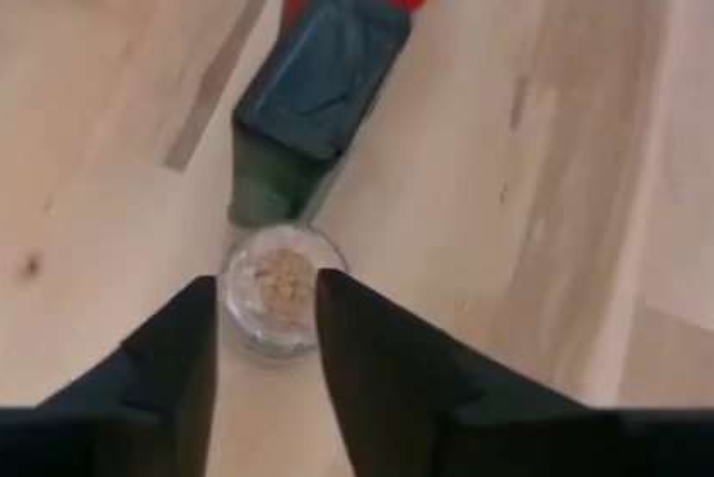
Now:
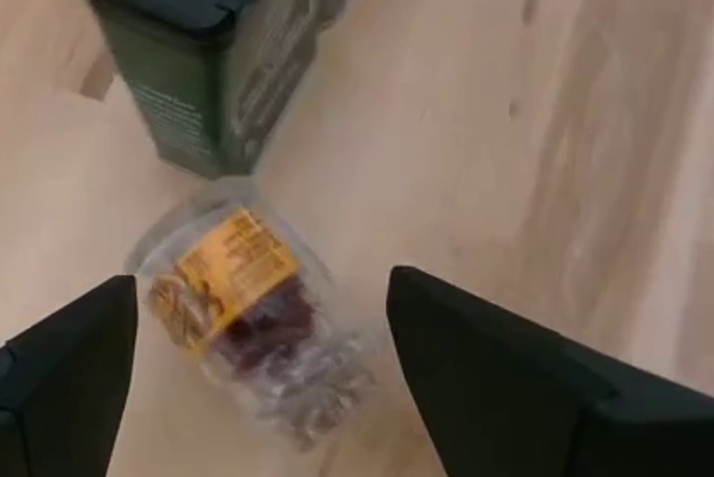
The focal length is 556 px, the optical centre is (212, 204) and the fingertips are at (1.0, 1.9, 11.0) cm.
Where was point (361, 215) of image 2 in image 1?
[386, 271]
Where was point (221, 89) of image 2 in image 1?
[314, 192]
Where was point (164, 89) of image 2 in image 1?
[268, 185]
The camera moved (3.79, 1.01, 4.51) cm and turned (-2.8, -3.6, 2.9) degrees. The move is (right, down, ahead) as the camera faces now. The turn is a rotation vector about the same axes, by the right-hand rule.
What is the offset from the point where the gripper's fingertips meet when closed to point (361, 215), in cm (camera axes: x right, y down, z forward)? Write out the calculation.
Same point in image 1: (386, 271)
Lens distortion: small
With the camera's turn undone = (386, 271) rotated by (2.8, 3.6, -2.9) degrees = (427, 235)
Shift in x = 427 - 361 = 66 px
Pixels from centre = 427 - 212 = 215 px
Depth = (focal length · move right - pixels from centre · move ahead) / shift = (556 · 3.79 - 215 · 4.51) / 66 = (2107.24 - 969.65) / 66 = 1137.59 / 66 = 17.2 cm
Right of the camera = (x - centre x) · depth / focal length = (361 - 212) · 17.2 / 556 = 4.6 cm
Down from the camera = (y - centre y) · depth / focal length = (215 - 204) · 17.2 / 556 = 0.3 cm
From the fingertips = (right, down, depth) - fingertips = (4.6, 0.3, 17.2) - (1.0, 1.9, 11.0) = (3.6, -1.6, 6.2) cm
Between the fingers? no
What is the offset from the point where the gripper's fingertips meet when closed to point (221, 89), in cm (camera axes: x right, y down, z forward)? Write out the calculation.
Same point in image 1: (314, 192)
Lens distortion: small
With the camera's turn undone = (314, 192) rotated by (2.8, 3.6, -2.9) degrees = (349, 158)
Shift in x = 349 - 221 = 128 px
Pixels from centre = 349 - 212 = 137 px
Depth = (focal length · move right - pixels from centre · move ahead) / shift = (556 · 3.79 - 137 · 4.51) / 128 = (2107.24 - 617.87) / 128 = 1489.37 / 128 = 11.6 cm
Right of the camera = (x - centre x) · depth / focal length = (221 - 212) · 11.6 / 556 = 0.2 cm
Down from the camera = (y - centre y) · depth / focal length = (89 - 204) · 11.6 / 556 = -2.4 cm
From the fingertips = (right, down, depth) - fingertips = (0.2, -2.4, 11.6) - (1.0, 1.9, 11.0) = (-0.8, -4.3, 0.6) cm
Between the fingers? no
